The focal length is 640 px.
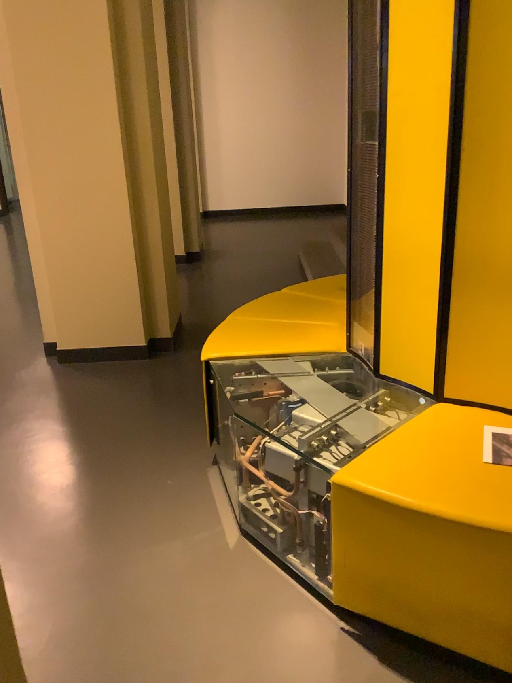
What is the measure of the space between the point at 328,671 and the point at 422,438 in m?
0.68

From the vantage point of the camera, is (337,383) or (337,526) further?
(337,383)

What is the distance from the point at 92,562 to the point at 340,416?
38.2 inches

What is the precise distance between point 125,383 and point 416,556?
2.31 m

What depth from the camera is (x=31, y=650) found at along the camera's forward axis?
1.79 metres

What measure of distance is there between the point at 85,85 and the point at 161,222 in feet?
3.33

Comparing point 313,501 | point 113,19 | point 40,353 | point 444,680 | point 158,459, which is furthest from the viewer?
point 40,353

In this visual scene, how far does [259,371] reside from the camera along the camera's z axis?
2.53 meters

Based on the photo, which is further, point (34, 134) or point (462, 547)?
point (34, 134)

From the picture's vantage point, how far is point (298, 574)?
206cm

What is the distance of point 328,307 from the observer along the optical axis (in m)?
3.05

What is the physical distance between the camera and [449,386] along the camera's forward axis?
2116mm

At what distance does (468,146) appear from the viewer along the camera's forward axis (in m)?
1.84

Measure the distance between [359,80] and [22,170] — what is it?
229cm

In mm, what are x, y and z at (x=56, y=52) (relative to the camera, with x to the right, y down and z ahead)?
(-1059, -1526, 3404)

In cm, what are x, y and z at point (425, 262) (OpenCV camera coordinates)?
(53, -25, 203)

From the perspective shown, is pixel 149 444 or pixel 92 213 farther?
pixel 92 213

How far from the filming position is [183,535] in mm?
2300

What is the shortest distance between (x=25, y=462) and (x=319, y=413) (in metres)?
1.43

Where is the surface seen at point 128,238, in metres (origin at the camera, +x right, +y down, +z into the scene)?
(-0.74, -0.60, 3.71)

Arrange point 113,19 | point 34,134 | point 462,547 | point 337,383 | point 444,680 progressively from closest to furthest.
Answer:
point 462,547 < point 444,680 < point 337,383 < point 113,19 < point 34,134

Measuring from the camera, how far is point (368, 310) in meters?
2.46

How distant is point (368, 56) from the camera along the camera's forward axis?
2.15 m
